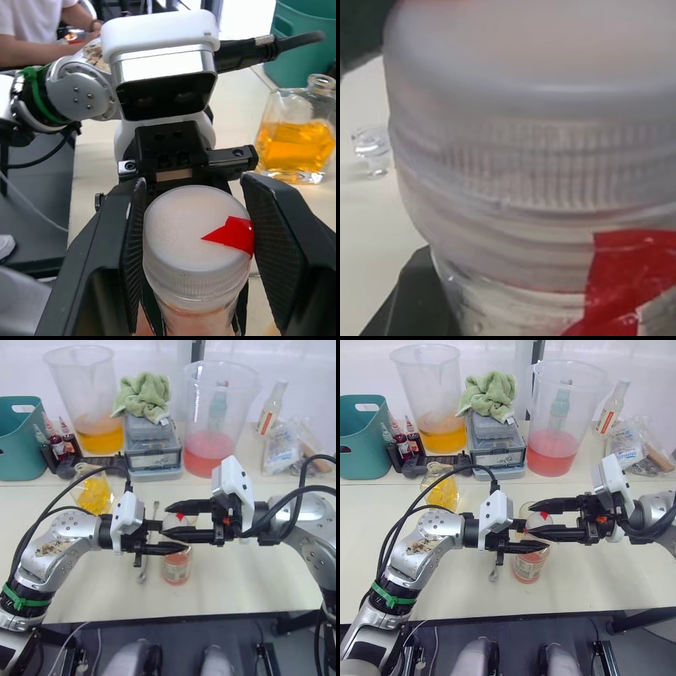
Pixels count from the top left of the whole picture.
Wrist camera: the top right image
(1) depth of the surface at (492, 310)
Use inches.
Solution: About 2.3 in.
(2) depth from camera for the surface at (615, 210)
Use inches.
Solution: About 2.0 in.
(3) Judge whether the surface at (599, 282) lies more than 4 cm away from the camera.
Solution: Yes.
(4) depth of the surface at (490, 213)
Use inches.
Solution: About 2.1 in.
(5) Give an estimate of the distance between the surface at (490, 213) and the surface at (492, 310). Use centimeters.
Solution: About 1.3 cm.
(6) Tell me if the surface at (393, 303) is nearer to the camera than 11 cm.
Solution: Yes.
